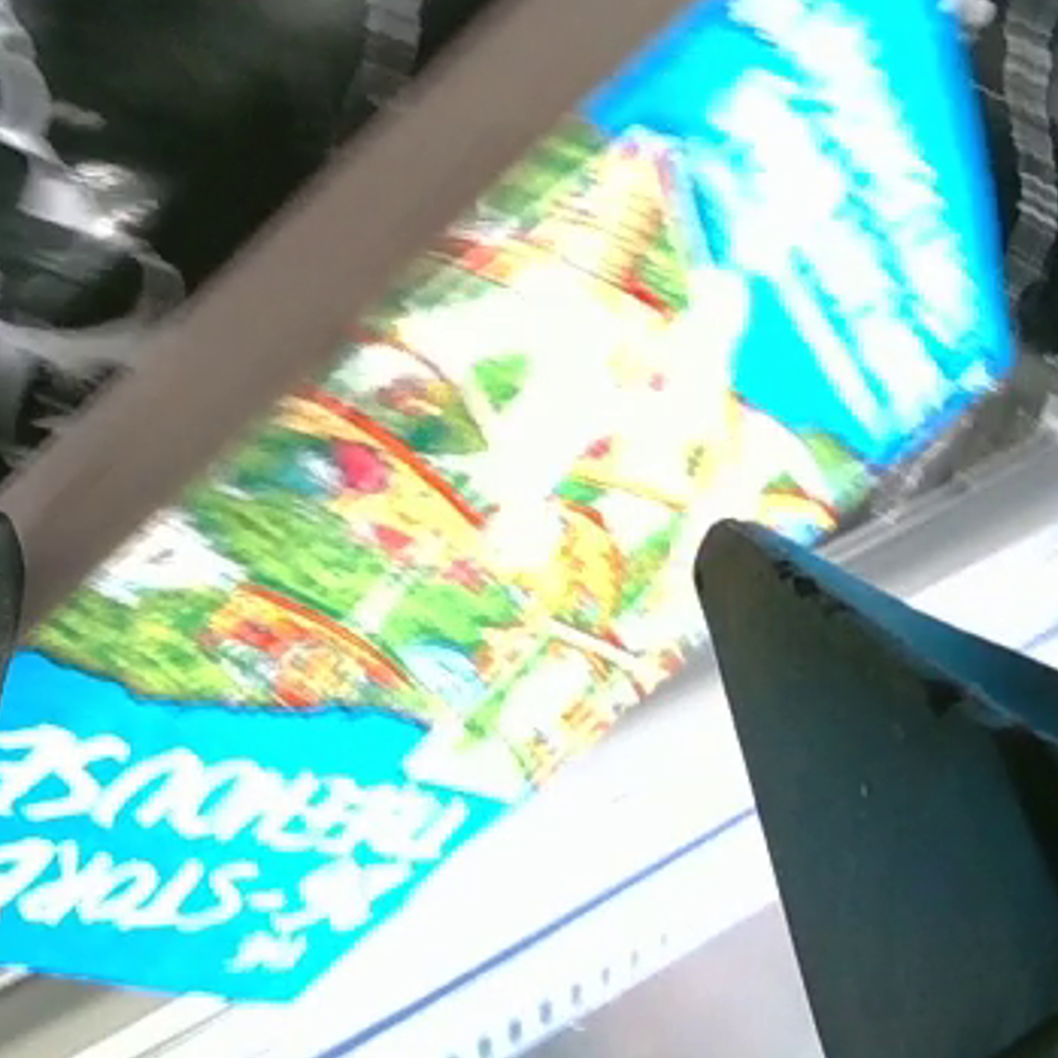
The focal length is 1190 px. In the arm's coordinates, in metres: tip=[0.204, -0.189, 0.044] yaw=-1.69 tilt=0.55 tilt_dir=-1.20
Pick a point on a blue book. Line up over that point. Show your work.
Blue book: pixel (622, 401)
Going straight down, the gripper lands at: (318, 465)
Offset right in the picture ≈ 0.051 m
Offset up in the picture ≈ -0.005 m (measured parallel to the ground, though from here the point appears above the landing spot)
Picture right, in the arm's axes = (cos(yaw), sin(yaw)) = (cos(-1.69), sin(-1.69)) = (-0.119, -0.993)
Picture up, in the arm's axes = (-sin(yaw), cos(yaw)) = (0.993, -0.119)
Move = offset right × picture right + offset up × picture up = 0.051 × (-0.119, -0.993) + (-0.005) × (0.993, -0.119) = (-0.011, -0.050) m
New position = tip + move = (0.204, -0.189) + (-0.011, -0.050) = (0.193, -0.239) m
Length of the move = √((-0.011)² + (-0.050)²) = 0.051 m
Lined up before the move (within 0.02 m)? 0.051 ≥ 0.02, so no
